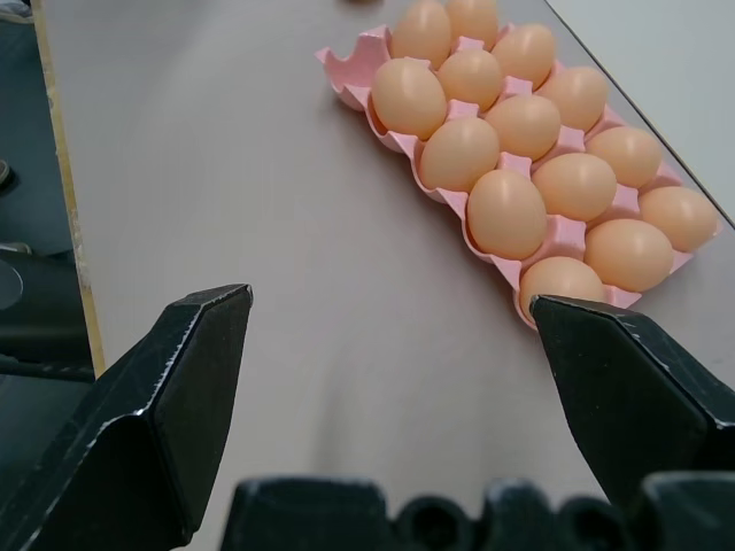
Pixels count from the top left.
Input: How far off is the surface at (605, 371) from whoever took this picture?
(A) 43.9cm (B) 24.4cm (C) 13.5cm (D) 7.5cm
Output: (D)
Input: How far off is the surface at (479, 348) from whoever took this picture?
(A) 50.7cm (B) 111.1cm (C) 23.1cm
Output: (C)
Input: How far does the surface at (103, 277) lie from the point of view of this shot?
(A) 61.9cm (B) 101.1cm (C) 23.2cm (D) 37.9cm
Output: (C)
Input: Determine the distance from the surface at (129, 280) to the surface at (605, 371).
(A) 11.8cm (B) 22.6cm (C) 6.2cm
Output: (B)
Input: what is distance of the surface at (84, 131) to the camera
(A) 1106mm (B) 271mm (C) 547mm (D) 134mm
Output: (B)
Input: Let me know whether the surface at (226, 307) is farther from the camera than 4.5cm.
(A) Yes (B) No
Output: (A)
